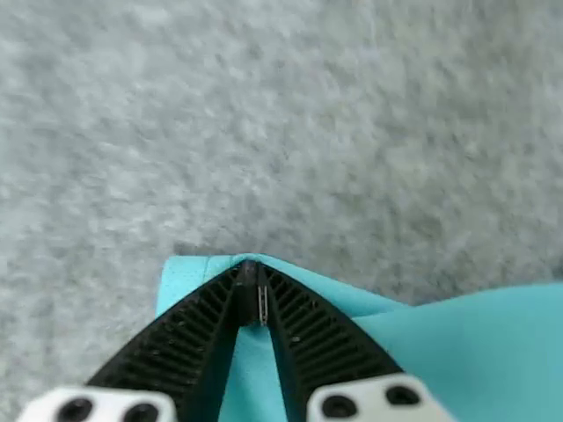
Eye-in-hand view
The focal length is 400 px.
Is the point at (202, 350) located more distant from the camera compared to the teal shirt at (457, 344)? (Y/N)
N
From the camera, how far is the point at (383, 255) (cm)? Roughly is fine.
13 centimetres
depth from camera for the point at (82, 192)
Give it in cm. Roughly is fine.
12 centimetres
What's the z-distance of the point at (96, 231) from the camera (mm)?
125 millimetres
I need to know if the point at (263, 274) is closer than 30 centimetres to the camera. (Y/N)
Y
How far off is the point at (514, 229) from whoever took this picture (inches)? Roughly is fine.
5 inches
